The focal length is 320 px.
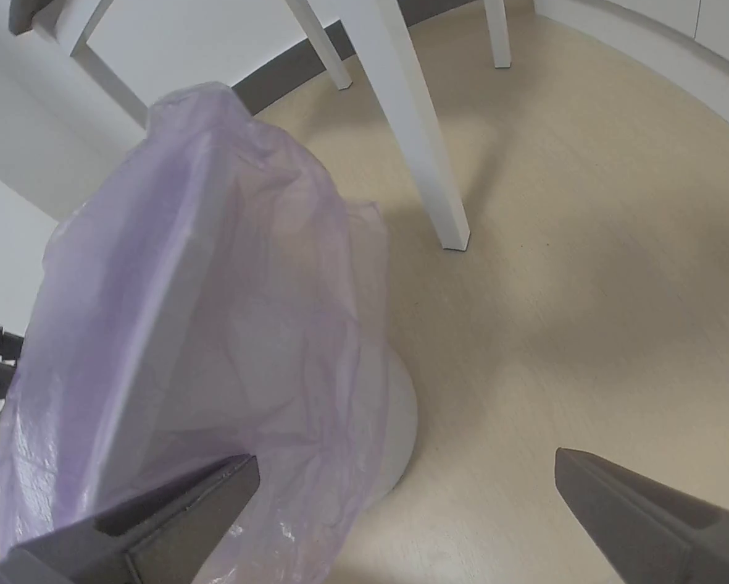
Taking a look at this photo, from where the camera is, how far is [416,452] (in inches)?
10.17

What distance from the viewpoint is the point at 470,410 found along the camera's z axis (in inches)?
9.98

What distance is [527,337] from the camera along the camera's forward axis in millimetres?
256

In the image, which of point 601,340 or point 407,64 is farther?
point 601,340

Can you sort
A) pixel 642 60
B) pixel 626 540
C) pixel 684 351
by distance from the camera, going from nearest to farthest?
pixel 626 540, pixel 684 351, pixel 642 60

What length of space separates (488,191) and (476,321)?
155mm

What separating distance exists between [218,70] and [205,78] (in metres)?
0.037

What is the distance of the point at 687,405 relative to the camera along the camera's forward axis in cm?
16.8

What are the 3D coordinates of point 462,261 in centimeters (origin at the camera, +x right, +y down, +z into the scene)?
(10.0, -3.2, 31.7)

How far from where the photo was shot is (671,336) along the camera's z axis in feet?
0.639

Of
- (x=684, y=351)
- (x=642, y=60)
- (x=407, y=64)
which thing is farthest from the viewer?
(x=642, y=60)

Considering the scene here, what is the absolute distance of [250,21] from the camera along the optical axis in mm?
566

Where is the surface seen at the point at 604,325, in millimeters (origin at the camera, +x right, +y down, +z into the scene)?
(205, 28, 228)

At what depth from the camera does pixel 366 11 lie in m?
0.132

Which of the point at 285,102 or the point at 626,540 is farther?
the point at 285,102

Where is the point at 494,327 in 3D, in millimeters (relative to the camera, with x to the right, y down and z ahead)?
(117, 32, 274)

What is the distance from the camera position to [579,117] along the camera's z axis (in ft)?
1.064

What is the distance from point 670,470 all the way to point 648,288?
6.14 inches

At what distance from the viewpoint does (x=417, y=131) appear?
0.200m

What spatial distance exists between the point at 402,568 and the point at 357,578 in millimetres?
44

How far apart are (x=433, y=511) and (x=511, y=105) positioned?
49.3 centimetres

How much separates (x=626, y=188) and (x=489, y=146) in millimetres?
173

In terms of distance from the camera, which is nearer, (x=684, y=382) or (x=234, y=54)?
(x=684, y=382)
